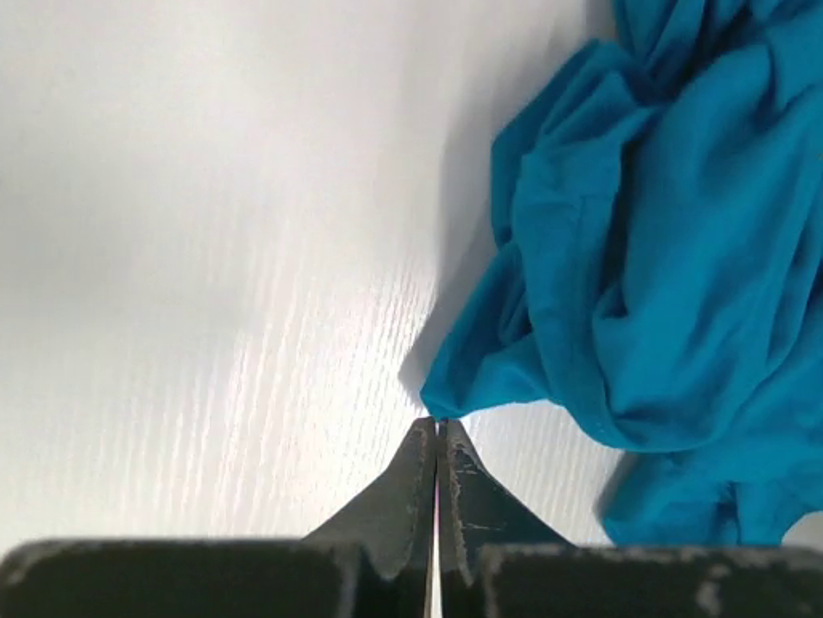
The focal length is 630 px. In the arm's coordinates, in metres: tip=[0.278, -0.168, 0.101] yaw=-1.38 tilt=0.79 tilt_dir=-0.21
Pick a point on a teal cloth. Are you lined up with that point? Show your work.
Teal cloth: pixel (718, 279)
Spot straight below the gripper: (349, 368)
Error right in the image ~ 0.124 m
Error up in the image ~ 0.032 m
Image right, in the arm's axes = (cos(yaw), sin(yaw)) = (cos(-1.38), sin(-1.38)) = (0.190, -0.982)
Image up, in the arm's axes = (-sin(yaw), cos(yaw)) = (0.982, 0.190)
Move = error right * image right + error up * image up = 0.124 * (0.190, -0.982) + 0.032 * (0.982, 0.190) = (0.055, -0.116) m
Goal = tip + move = (0.278, -0.168) + (0.055, -0.116) = (0.333, -0.284) m
Distance to move = sqrt(0.055**2 + (-0.116)**2) = 0.128 m
Lined up (within 0.02 m)? 0.128 >= 0.02, so no
